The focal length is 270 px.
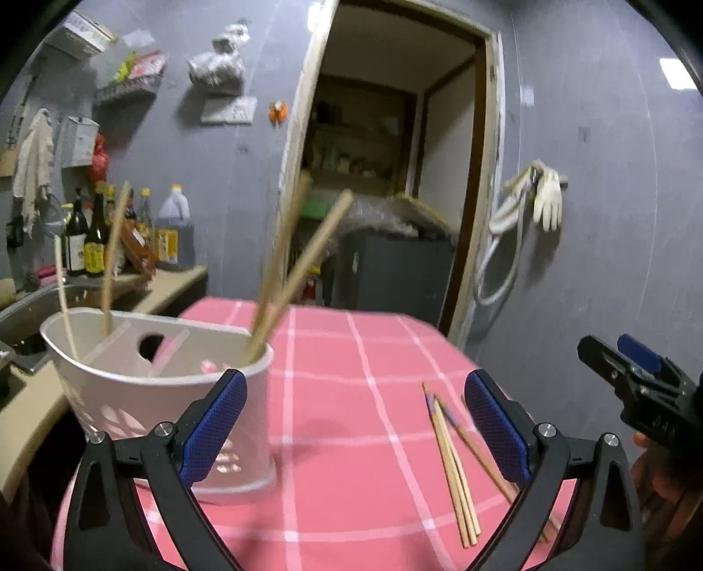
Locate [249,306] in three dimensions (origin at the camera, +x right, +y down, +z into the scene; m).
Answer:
(-0.197, 0.019, 0.487)

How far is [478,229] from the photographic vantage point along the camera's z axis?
923 mm

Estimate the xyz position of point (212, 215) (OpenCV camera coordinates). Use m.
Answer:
(-0.429, -0.247, 0.716)

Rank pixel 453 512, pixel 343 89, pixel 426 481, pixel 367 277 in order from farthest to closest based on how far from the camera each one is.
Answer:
pixel 343 89, pixel 367 277, pixel 426 481, pixel 453 512

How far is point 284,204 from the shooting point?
2.505 ft

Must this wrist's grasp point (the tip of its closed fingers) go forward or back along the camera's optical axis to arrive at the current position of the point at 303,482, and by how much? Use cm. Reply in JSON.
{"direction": "forward", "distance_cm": 5.3}

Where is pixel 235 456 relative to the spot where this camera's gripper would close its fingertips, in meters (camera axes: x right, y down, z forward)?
(-0.075, 0.067, 0.007)

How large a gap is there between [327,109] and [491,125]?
1452mm

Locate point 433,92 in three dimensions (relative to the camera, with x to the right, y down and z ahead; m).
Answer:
(0.609, -1.558, 1.564)

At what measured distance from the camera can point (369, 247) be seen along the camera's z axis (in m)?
1.21

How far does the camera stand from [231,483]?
0.14 meters

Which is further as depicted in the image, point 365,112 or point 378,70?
point 365,112

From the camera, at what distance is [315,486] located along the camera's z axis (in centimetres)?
18.2

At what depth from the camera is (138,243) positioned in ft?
1.80

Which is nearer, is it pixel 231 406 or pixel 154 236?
pixel 231 406

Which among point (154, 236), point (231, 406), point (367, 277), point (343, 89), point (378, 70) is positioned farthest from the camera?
point (343, 89)

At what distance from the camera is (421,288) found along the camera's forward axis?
135.2 cm

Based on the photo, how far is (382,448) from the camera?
0.23m

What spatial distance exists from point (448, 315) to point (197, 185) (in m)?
1.06

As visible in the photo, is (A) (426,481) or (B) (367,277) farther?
(B) (367,277)

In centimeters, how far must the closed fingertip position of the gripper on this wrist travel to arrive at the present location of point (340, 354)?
26.1

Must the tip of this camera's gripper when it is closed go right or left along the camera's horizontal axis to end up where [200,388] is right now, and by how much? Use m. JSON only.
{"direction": "left", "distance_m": 0.074}

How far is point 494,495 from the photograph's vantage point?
0.566 feet

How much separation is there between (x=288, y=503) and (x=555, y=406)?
840mm

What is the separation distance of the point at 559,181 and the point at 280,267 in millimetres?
920

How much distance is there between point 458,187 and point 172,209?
135.3cm

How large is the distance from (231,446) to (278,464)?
0.09 m
